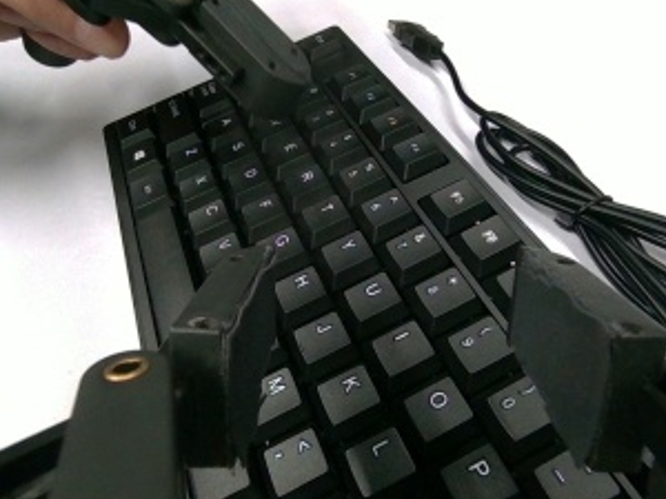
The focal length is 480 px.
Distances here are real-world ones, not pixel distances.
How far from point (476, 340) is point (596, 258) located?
0.06m

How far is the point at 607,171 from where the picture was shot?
18.3 centimetres

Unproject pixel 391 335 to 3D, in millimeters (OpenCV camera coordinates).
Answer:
(17, 25, 137)

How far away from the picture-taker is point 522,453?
115mm

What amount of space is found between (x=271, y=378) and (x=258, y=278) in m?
0.06

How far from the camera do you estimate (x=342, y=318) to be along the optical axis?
150 millimetres

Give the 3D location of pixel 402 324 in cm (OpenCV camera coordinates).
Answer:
(2.1, 2.2, 14.0)

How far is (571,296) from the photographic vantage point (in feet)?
0.25

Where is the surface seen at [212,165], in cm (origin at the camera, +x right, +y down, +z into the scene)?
(-5.0, -3.5, 20.2)

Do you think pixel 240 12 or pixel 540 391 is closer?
pixel 540 391

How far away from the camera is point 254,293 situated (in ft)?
0.28

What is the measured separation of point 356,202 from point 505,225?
0.05 meters

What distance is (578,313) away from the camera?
72 mm

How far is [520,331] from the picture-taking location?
92 mm

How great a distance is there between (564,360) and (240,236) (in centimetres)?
12.5

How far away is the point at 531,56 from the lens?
0.761ft

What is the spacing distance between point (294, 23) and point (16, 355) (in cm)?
22.9

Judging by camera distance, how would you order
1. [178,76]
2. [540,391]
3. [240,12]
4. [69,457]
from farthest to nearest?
[178,76] → [240,12] → [540,391] → [69,457]

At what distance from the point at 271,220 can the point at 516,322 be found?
101 mm

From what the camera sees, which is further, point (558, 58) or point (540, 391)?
point (558, 58)

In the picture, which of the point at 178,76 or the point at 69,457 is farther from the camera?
the point at 178,76

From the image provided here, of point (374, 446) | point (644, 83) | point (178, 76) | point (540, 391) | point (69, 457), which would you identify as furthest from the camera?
point (178, 76)

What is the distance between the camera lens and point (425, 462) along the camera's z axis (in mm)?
120
